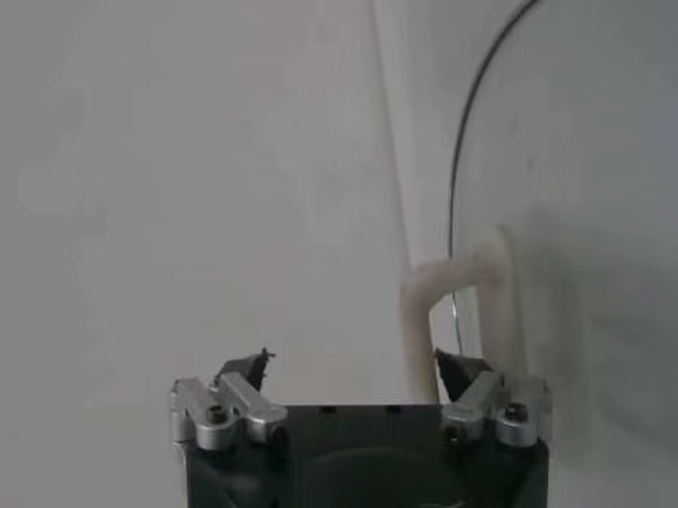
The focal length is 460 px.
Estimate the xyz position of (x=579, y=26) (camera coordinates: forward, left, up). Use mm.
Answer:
(153, -81, 76)

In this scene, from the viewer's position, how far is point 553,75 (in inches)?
6.75

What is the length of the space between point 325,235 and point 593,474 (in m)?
0.372

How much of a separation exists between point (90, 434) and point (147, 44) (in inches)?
17.09

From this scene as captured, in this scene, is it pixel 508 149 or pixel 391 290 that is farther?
pixel 391 290

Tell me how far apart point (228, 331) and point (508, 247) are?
363mm

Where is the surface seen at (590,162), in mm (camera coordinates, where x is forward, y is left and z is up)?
(157, -86, 32)

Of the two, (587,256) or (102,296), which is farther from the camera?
(102,296)

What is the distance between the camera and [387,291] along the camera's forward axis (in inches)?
20.86

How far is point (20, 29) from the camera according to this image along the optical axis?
18.43 inches

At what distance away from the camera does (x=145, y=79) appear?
48.8 cm

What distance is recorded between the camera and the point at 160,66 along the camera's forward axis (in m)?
0.488

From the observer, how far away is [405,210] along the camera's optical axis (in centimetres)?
44.4

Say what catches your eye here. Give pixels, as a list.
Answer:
- handle [448, 285]

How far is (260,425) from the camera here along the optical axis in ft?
0.485

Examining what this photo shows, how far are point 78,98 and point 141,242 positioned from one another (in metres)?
0.167

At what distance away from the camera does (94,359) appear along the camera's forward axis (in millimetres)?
495

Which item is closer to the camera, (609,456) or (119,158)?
(609,456)
